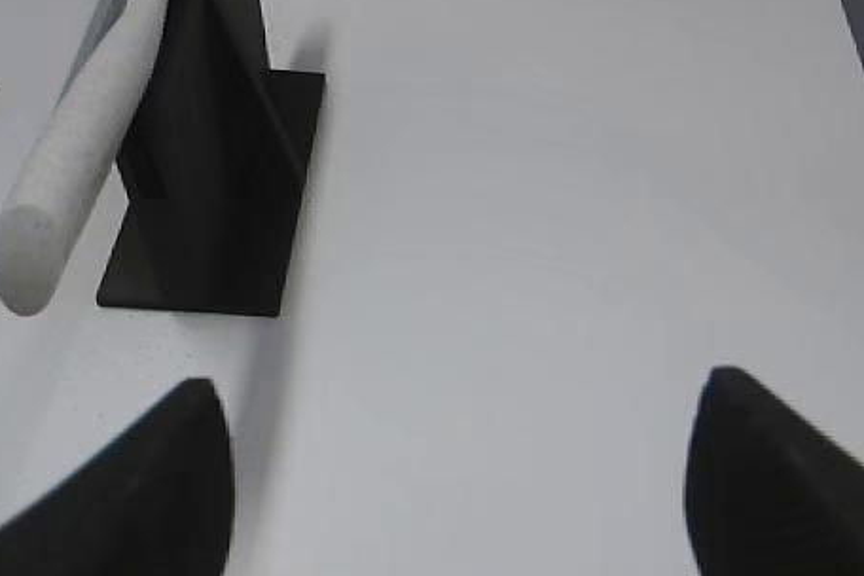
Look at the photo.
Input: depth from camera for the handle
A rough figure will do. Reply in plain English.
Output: Judging by eye, the handle is 25 cm from the camera.
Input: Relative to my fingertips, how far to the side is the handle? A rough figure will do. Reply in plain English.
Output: In the left-right direction, the handle is displaced from the claw by 11 cm to the left.
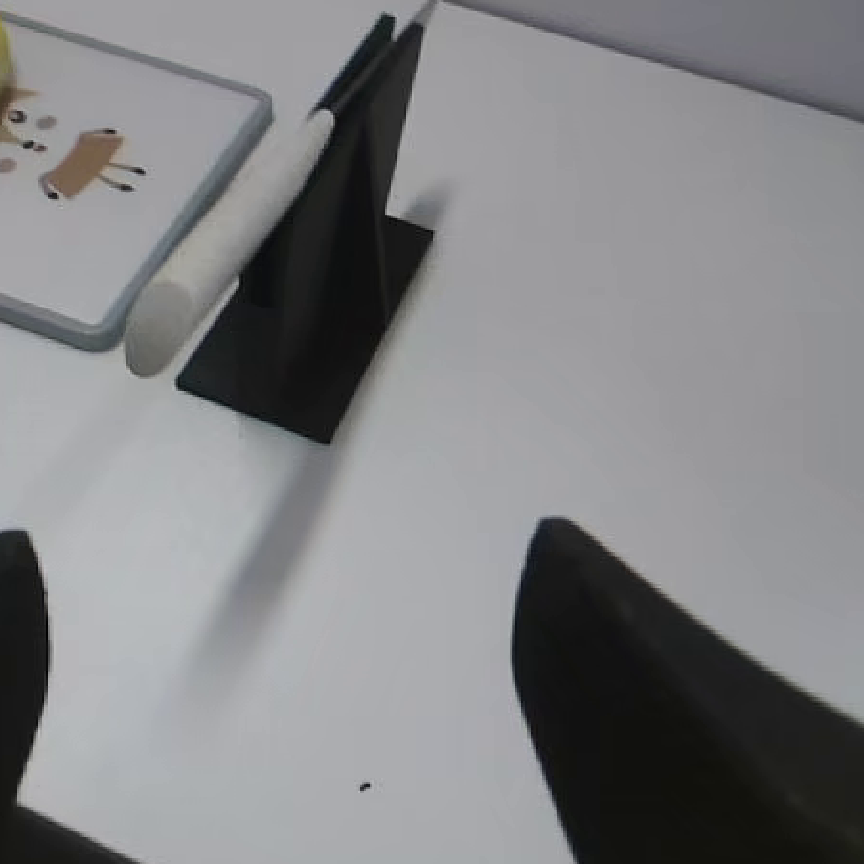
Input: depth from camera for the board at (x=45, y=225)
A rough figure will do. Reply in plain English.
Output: Judging by eye, the board is 48 cm from the camera.
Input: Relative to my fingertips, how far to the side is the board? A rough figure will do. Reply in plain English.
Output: In the left-right direction, the board is displaced from the claw by 12 cm to the left.
